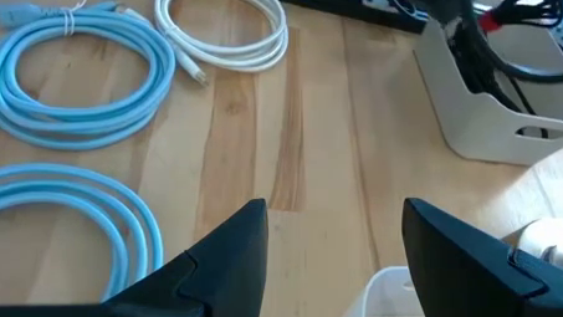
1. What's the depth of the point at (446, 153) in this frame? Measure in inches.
16.4 in or so.
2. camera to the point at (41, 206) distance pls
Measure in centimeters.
28.3 cm, roughly.
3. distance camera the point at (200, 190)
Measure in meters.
Its depth is about 0.322 m.
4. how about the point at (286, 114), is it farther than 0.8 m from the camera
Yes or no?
No.
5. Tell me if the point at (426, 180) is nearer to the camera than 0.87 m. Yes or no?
Yes.
